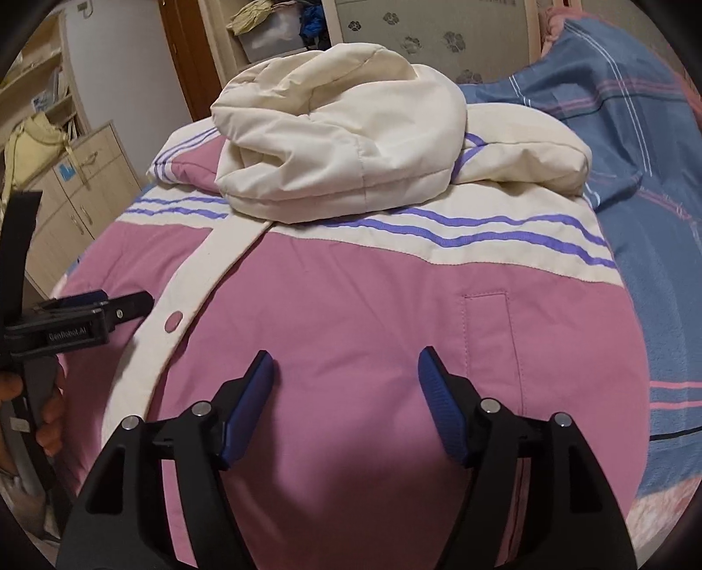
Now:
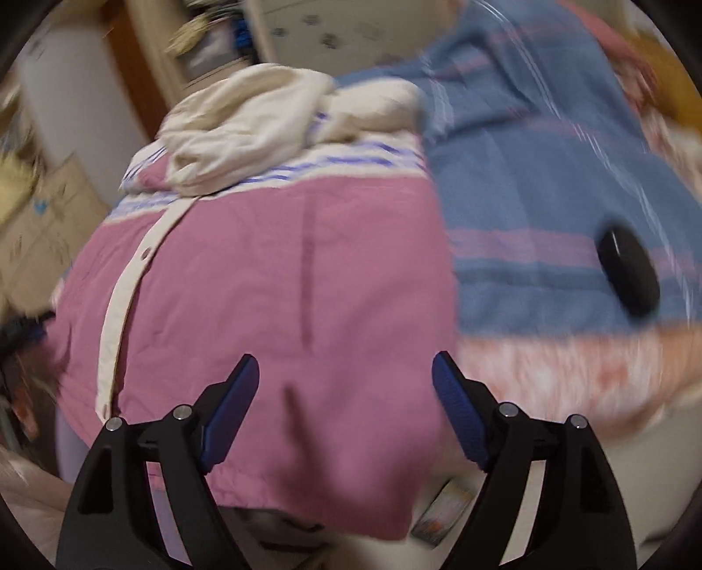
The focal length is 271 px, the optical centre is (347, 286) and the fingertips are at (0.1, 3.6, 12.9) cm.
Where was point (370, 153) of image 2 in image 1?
[560, 229]
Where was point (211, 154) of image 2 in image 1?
[309, 156]
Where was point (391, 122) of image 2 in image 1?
[576, 183]
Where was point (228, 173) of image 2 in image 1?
[337, 198]
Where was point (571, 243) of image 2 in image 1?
out of view
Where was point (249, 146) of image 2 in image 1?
[378, 159]
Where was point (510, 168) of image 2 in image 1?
[665, 270]
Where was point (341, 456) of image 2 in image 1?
out of view
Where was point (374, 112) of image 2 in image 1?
[571, 166]
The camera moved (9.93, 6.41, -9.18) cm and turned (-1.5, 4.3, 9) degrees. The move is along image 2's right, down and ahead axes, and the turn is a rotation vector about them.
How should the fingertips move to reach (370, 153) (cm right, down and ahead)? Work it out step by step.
Match in image 1: (560, 229)
Lens distortion: too large to triangulate
Estimated depth ≈ 23.1 cm
Right of the camera ≈ 2.1 cm
Down from the camera ≈ -12.4 cm
From the fingertips = (right, down, depth) − fingertips = (2.1, -12.4, 23.1) − (0.1, 3.6, 12.9) = (2.0, -16.0, 10.2) cm
Between the fingers? no
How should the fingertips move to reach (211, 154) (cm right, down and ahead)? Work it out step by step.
Match in image 1: (309, 156)
Lens distortion: too large to triangulate
Estimated depth ≈ 24.3 cm
Right of the camera ≈ -14.8 cm
Down from the camera ≈ -14.4 cm
From the fingertips = (right, down, depth) − fingertips = (-14.8, -14.4, 24.3) − (0.1, 3.6, 12.9) = (-14.9, -18.0, 11.4) cm
Between the fingers? no
